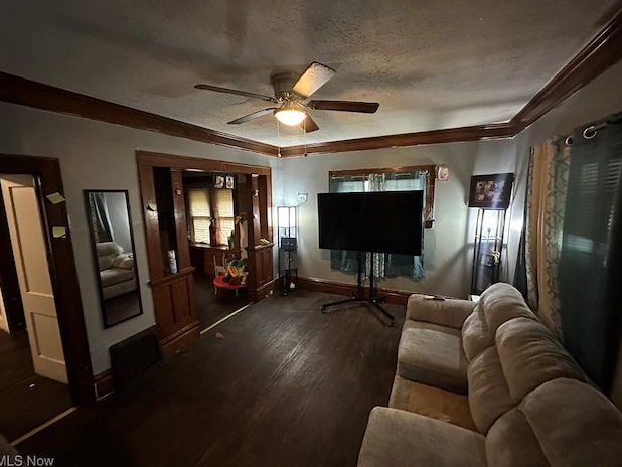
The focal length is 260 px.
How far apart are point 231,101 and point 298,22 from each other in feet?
3.76

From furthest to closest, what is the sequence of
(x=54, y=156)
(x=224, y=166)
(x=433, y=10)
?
1. (x=224, y=166)
2. (x=54, y=156)
3. (x=433, y=10)

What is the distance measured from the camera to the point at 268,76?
176 centimetres

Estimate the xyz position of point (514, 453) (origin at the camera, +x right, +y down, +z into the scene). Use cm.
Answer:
(81, 88, 104)

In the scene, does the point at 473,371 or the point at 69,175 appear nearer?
the point at 473,371

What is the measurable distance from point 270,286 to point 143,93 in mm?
3229

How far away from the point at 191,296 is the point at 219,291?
157cm

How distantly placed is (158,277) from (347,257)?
262cm

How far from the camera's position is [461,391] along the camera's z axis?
171 centimetres

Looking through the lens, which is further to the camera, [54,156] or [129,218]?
[129,218]

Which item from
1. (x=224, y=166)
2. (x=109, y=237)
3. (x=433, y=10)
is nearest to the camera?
(x=433, y=10)

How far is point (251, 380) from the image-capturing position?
2.41m

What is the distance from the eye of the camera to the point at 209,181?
5.52 metres

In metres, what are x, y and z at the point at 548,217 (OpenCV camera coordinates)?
(1.69, -0.11, 1.85)

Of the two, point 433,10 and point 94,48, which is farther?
point 94,48

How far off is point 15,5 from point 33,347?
2.81m

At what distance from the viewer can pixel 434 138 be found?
344cm

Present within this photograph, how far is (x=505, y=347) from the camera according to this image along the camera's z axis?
1508mm

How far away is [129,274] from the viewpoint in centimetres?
248

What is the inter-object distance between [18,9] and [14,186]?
64.4 inches

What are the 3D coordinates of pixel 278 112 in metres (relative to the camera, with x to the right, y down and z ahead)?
(-0.23, -0.85, 1.85)

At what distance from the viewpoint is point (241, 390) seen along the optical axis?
2.30 m

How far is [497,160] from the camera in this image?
3221mm
